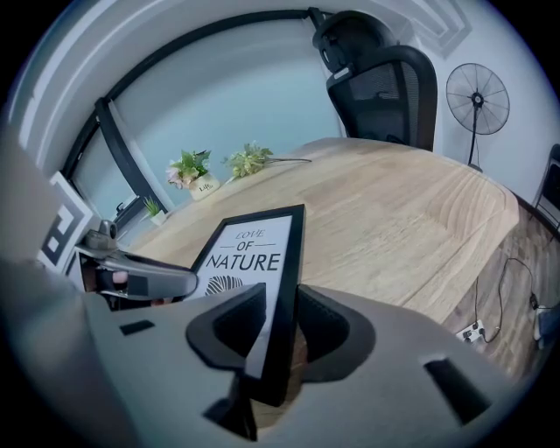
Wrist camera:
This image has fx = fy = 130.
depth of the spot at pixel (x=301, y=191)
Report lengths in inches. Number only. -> 9.5
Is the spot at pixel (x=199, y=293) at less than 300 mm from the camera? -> yes
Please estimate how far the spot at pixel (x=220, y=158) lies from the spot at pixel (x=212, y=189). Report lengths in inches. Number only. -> 20.8
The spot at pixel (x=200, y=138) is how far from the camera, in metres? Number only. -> 0.732
